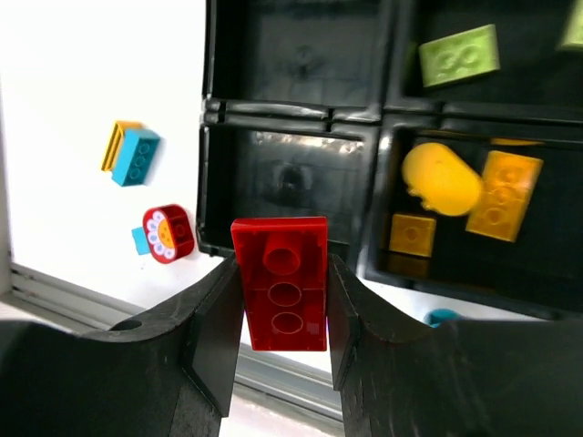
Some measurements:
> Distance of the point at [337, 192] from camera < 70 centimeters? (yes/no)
yes
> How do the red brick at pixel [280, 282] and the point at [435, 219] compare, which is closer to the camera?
red brick at pixel [280, 282]
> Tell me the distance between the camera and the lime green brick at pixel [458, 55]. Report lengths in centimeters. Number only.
26.3
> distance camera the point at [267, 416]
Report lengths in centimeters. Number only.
41.4
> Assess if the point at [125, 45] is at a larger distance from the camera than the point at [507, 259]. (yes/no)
yes
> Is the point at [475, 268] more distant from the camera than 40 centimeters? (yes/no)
no
